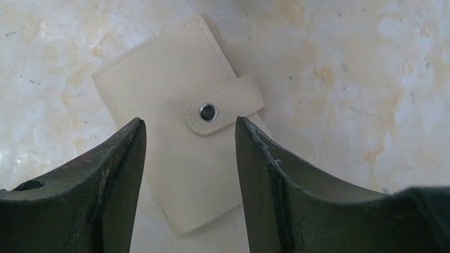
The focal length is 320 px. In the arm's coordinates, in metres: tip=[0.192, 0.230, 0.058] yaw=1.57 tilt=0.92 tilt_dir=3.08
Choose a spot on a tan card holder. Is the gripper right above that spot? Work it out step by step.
Tan card holder: at (173, 77)
Going straight down, the gripper lands at: (186, 122)
Gap right in the image ≈ -0.007 m
Gap up in the image ≈ 0.025 m
Image right, in the arm's axes = (cos(yaw), sin(yaw)) = (cos(1.57), sin(1.57)) = (0.001, 1.000)
Image up, in the arm's axes = (-sin(yaw), cos(yaw)) = (-1.000, 0.001)
Move = gap right * image right + gap up * image up = -0.007 * (0.001, 1.000) + 0.025 * (-1.000, 0.001) = (-0.025, -0.007) m
New position = tip + move = (0.192, 0.230) + (-0.025, -0.007) = (0.167, 0.223) m
Length of the move = sqrt((-0.025)^2 + (-0.007)^2) = 0.026 m
Lined up (within 0.02 m)? 0.026 >= 0.02, so no
